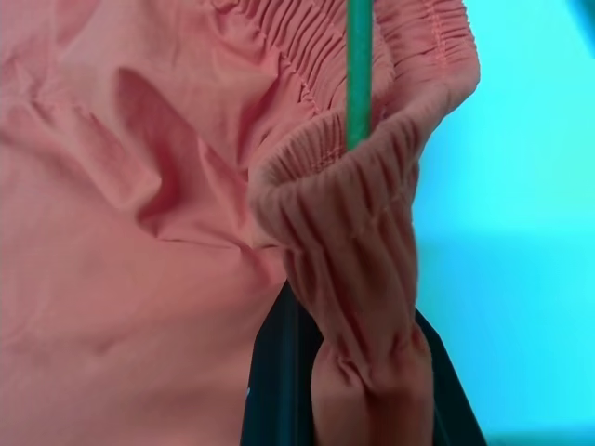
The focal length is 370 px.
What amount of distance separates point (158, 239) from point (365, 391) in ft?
0.234

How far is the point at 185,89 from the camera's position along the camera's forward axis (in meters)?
0.099

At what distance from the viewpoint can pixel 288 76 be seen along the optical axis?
0.096 m

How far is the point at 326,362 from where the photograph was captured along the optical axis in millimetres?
62

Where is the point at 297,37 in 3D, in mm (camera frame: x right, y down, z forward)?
(1, -47, 92)

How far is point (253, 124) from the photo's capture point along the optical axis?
0.323 feet

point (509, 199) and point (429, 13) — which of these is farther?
point (509, 199)

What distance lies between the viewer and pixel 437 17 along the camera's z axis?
82mm

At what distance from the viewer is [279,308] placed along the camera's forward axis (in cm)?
7.2

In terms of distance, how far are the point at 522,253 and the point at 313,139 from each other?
0.154m

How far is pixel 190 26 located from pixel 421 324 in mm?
97

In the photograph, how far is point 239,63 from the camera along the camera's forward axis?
9.9 centimetres

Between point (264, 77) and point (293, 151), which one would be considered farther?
point (264, 77)

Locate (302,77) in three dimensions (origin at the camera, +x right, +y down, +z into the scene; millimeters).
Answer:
(2, -37, 93)

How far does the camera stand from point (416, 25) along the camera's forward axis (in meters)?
0.083

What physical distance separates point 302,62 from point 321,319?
0.064 m

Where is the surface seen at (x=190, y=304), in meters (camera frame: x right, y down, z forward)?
(-0.028, 0.022, 0.098)

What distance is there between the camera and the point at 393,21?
3.28 inches

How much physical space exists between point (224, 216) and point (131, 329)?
1.55 inches

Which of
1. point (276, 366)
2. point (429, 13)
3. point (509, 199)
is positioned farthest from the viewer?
point (509, 199)

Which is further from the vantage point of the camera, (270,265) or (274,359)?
(270,265)

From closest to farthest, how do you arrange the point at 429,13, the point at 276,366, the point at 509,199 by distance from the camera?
the point at 276,366 → the point at 429,13 → the point at 509,199
